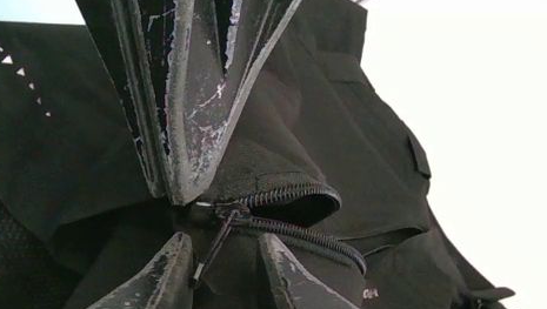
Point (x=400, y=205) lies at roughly 57.1 cm from the camera.
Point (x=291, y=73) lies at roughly 49.0 cm from the camera.
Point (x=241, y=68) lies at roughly 14.6 cm from the camera.
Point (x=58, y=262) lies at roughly 22.3 cm from the camera.
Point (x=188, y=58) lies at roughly 12.6 cm from the camera.
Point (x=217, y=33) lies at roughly 13.4 cm from the camera.
